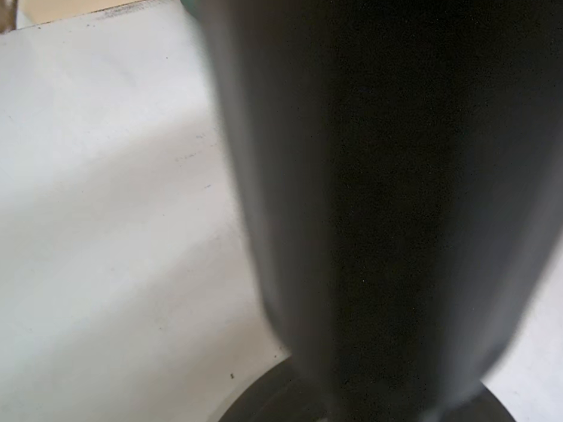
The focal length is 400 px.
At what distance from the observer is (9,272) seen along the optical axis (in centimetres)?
21.0

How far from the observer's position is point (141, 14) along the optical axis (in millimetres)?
421

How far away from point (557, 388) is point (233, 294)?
139 millimetres

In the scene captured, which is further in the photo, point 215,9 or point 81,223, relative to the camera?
point 81,223

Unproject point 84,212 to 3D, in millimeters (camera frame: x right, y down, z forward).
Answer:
(-95, 1, 233)

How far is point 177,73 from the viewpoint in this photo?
1.094 ft

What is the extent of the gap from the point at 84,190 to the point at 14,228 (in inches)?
1.30

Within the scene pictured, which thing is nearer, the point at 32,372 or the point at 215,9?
the point at 215,9

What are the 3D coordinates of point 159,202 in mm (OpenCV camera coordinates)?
(-60, -4, 233)

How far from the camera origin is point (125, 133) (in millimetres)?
281

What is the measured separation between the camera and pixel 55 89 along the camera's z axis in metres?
0.33

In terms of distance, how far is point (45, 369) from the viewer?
17.4 centimetres

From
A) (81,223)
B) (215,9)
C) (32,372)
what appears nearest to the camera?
(215,9)

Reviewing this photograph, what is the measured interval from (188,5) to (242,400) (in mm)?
365

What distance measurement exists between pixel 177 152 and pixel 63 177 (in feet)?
0.19

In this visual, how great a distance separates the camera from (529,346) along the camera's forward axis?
0.15 meters

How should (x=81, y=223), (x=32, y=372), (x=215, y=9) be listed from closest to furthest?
(x=215, y=9)
(x=32, y=372)
(x=81, y=223)

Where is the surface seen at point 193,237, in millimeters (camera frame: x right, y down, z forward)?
(-40, 12, 212)

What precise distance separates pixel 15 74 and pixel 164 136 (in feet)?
0.47

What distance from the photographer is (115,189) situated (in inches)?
9.57

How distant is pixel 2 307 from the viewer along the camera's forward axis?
7.74 inches

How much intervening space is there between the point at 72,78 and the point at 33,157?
0.294 feet
